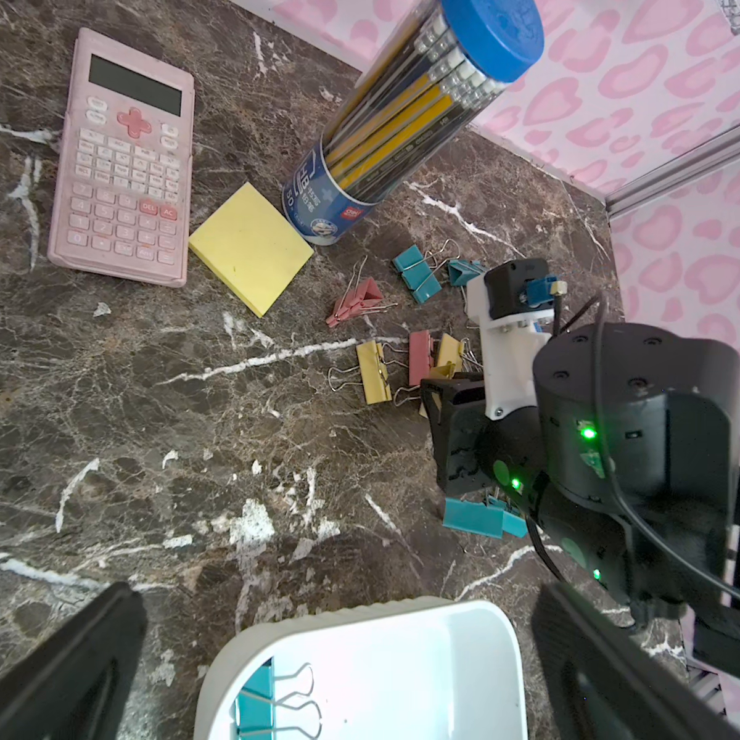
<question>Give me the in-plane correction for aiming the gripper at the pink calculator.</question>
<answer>left 0.144 m, up 0.069 m</answer>
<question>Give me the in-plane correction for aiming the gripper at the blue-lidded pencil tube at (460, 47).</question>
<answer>right 0.062 m, up 0.129 m</answer>
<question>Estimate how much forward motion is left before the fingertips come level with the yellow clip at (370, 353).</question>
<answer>about 0.270 m</answer>
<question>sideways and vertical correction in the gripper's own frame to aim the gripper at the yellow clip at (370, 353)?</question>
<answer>right 0.028 m, down 0.065 m</answer>
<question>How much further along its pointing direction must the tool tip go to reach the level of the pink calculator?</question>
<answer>about 0.242 m</answer>
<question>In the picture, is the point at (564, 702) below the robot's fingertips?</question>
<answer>yes</answer>
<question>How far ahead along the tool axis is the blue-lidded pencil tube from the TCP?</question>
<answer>about 0.192 m</answer>
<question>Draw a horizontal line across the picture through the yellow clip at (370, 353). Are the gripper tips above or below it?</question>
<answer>below</answer>
